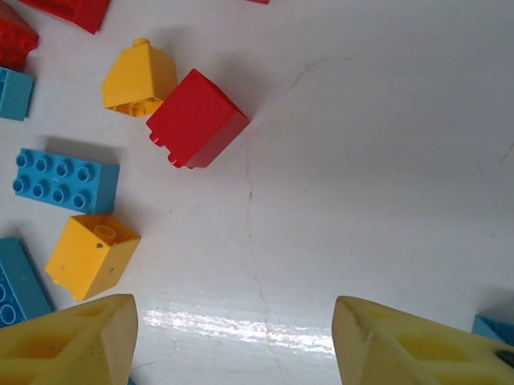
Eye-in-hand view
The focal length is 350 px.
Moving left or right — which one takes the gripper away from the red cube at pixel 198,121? right
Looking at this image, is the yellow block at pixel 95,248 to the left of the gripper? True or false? True.
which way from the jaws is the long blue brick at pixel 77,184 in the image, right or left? left
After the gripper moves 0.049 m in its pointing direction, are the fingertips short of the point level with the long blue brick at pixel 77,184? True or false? True.
